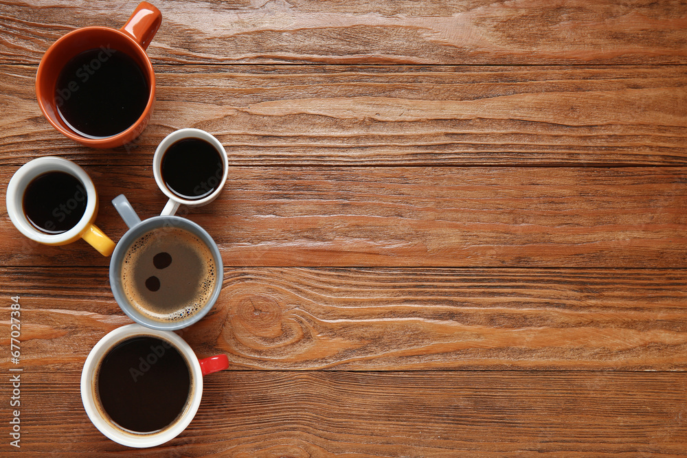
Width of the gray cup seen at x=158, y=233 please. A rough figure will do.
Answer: 8 centimetres
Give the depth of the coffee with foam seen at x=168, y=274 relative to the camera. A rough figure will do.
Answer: 40 centimetres
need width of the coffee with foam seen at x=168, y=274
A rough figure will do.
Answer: 7 centimetres
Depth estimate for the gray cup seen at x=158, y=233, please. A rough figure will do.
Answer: 39 centimetres
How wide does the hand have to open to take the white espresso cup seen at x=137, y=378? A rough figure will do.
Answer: 9 centimetres
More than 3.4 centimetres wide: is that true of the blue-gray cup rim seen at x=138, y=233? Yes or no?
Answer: yes
